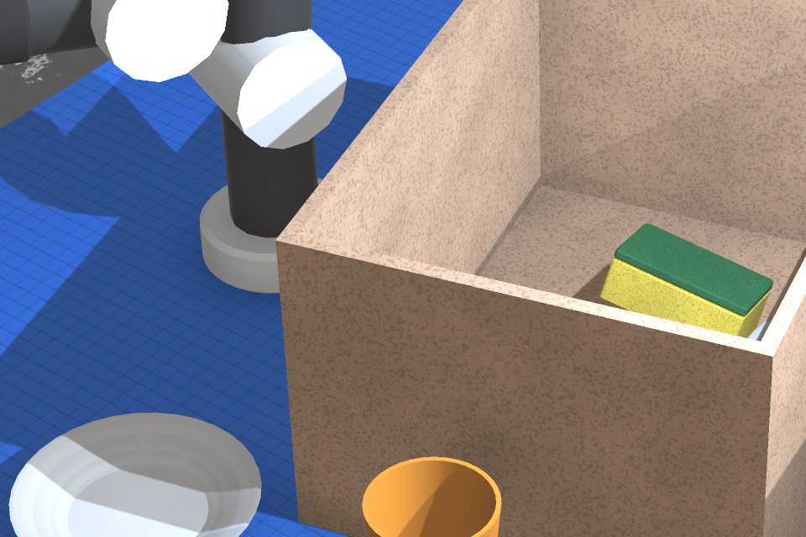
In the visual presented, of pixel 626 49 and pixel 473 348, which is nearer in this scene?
pixel 473 348

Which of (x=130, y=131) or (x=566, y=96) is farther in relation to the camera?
(x=130, y=131)

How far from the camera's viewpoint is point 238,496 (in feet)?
5.651

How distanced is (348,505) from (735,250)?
15.26 inches

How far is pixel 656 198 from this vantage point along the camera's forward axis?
196.2 centimetres

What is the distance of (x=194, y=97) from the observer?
6.937ft

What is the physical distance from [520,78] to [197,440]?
352 mm

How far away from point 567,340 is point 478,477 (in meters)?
0.102

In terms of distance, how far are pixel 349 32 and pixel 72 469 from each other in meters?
0.558

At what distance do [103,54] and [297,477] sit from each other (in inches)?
67.35

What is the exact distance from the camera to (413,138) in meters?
1.735

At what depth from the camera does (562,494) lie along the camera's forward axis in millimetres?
1613

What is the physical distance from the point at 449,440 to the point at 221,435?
0.198 m

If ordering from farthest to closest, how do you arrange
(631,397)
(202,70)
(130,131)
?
1. (130,131)
2. (202,70)
3. (631,397)

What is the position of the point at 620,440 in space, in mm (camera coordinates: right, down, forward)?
(125, 99, 1569)

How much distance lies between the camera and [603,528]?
1.615m

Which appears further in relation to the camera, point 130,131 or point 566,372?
point 130,131

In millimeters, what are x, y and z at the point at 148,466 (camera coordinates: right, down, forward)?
(-164, 127, 1764)

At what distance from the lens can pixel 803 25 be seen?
1.827m

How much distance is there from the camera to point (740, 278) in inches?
71.22

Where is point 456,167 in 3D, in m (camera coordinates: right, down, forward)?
(0.035, -0.067, 1.821)

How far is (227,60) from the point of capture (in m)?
1.820

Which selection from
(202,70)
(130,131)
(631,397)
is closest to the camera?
(631,397)
